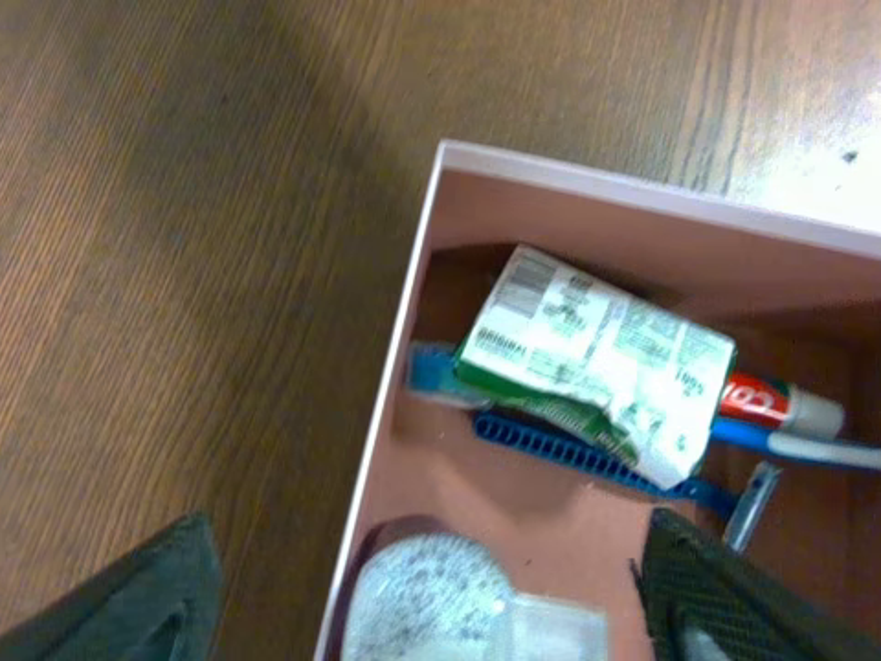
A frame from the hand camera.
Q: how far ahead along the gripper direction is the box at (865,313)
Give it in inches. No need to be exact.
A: roughly 5 in
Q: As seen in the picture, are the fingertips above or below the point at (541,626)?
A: above
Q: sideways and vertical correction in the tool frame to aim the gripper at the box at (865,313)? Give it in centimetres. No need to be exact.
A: right by 16 cm, then down by 2 cm
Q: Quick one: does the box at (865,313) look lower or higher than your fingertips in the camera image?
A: higher
